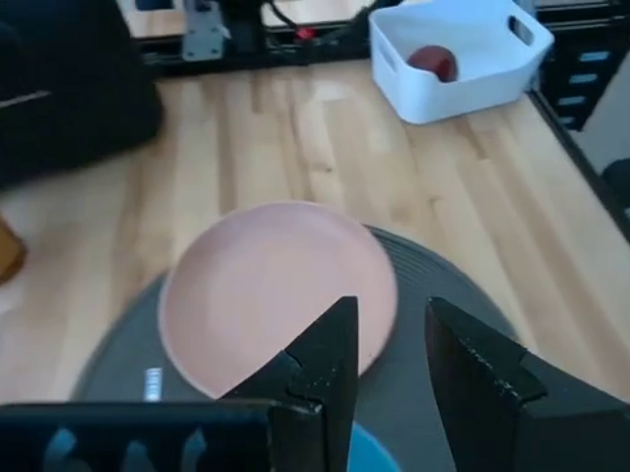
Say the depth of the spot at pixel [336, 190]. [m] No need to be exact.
Approximately 0.46 m.
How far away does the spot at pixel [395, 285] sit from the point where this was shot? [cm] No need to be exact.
It's roughly 36 cm from the lens.
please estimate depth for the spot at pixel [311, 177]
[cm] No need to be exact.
Roughly 48 cm from the viewpoint.
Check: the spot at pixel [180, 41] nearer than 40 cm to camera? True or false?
False
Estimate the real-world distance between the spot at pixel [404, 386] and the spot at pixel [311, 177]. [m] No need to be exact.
It comes to 0.25 m.
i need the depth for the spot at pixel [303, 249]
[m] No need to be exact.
That's 0.41 m.
